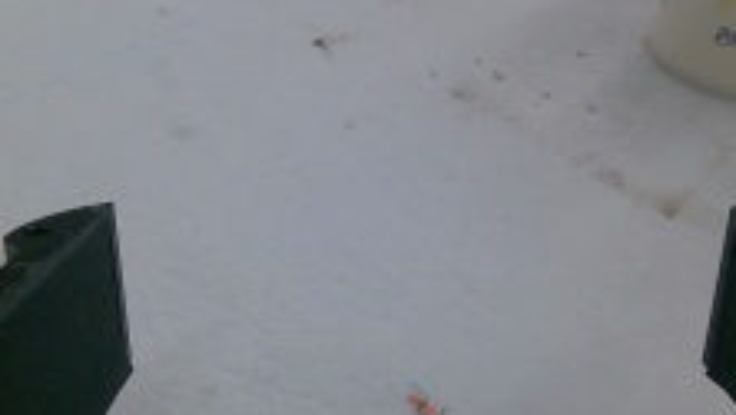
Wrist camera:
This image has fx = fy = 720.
Depth-wise, of the spot at [677, 151] and the tiny orange scrap at [426, 413], the nearer is the tiny orange scrap at [426, 413].
Depth-wise, of the spot at [372, 137] and the spot at [180, 317], the nearer is the spot at [180, 317].
Depth-wise, of the spot at [542, 41] and the spot at [641, 366], the nearer is the spot at [641, 366].
Depth-wise, of the spot at [578, 267] and the spot at [697, 87], the nearer is the spot at [578, 267].
In the real scene, the spot at [697, 87] and the tiny orange scrap at [426, 413] are separated by fifteen centimetres, point to point.
